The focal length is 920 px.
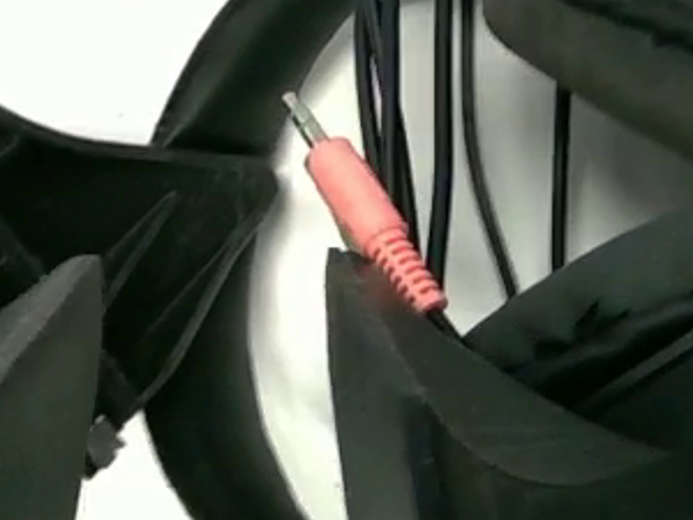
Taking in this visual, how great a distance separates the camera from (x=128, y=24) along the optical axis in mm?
279

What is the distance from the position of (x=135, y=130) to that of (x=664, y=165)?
15.5 cm

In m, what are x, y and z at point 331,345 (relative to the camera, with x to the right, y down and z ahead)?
(-0.003, 0.014, 0.151)

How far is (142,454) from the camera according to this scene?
0.290m

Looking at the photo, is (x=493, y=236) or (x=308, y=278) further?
(x=308, y=278)

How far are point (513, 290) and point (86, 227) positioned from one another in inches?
3.96

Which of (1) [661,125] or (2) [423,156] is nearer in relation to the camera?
(1) [661,125]

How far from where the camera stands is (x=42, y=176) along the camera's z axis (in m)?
0.186

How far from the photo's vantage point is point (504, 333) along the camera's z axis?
13.7 centimetres

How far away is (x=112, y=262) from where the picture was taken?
0.658 feet

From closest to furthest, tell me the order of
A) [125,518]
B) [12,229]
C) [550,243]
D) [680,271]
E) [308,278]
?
1. [680,271]
2. [12,229]
3. [550,243]
4. [308,278]
5. [125,518]

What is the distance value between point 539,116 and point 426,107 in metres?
0.028

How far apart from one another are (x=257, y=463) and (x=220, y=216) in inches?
2.35

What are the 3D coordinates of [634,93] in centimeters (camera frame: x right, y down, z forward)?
(4.2, -2.5, 13.7)

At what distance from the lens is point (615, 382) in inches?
5.07

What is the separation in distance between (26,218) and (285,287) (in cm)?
9.0

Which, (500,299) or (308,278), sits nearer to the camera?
(500,299)

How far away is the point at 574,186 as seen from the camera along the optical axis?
8.52 inches

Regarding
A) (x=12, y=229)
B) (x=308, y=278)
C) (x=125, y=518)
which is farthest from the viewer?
(x=125, y=518)

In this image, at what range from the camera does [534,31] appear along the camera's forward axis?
0.483 feet

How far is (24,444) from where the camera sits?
0.099 metres

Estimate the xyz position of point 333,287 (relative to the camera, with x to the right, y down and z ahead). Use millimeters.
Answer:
(-2, 4, 140)

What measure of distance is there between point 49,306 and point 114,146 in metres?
0.090
